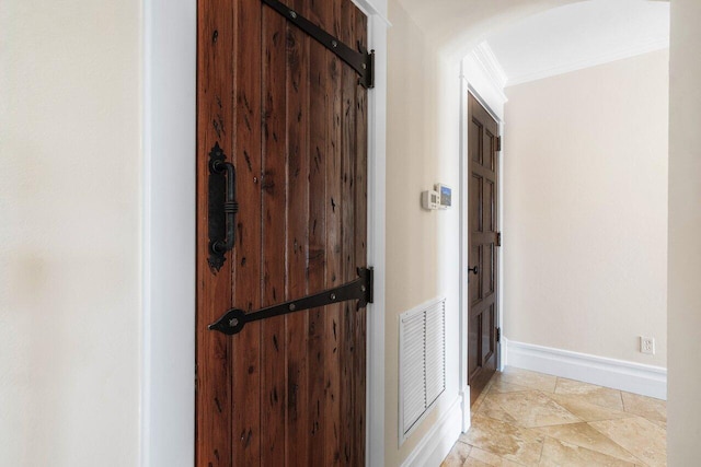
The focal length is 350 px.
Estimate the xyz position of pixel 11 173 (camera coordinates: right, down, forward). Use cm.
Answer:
(-53, -9, 55)

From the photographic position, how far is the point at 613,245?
288cm

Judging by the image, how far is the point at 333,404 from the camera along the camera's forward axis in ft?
4.05

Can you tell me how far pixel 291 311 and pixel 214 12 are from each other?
0.77 metres

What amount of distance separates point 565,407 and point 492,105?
246 centimetres

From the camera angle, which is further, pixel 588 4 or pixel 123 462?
pixel 588 4

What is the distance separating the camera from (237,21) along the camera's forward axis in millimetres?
838

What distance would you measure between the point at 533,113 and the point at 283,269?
3.14 meters

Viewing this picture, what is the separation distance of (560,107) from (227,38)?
318 cm

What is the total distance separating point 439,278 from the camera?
83.3 inches

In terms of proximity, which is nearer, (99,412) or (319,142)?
(99,412)

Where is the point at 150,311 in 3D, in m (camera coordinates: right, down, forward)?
(-0.40, 0.15, 0.70)

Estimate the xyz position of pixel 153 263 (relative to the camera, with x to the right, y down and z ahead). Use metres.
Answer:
(-0.39, 0.06, 0.70)

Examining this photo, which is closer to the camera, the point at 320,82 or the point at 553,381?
the point at 320,82

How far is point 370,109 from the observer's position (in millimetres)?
1466

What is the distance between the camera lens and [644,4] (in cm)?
220

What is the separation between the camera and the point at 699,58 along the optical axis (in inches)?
42.6

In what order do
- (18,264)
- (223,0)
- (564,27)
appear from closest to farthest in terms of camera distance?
(18,264)
(223,0)
(564,27)

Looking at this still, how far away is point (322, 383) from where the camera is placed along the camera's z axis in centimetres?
117

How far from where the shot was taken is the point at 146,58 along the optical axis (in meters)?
0.70

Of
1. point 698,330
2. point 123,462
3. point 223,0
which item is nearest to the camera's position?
point 123,462

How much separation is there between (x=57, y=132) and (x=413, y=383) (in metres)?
1.72

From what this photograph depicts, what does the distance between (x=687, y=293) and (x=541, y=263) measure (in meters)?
2.14
